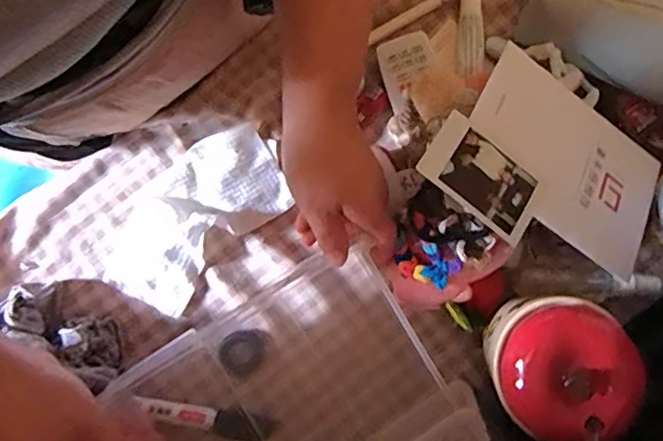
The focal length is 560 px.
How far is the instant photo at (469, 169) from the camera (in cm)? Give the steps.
Endpoints: (432, 140), (531, 218)
Real size ≈ 8.3 cm
Apparent size = sqrt((531 - 432)^2 + (218 - 140)^2) = 126 px
Depth = focal length * real size / apparent size = 560 * 8.3 / 126 = 36.9 cm
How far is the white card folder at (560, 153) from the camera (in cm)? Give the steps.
Endpoints: (478, 98), (644, 233)
Real size ≈ 15.4 cm
Apparent size = sqrt((644 - 478)^2 + (233 - 98)^2) = 214 px
Depth = focal length * real size / apparent size = 560 * 15.4 / 214 = 40.3 cm
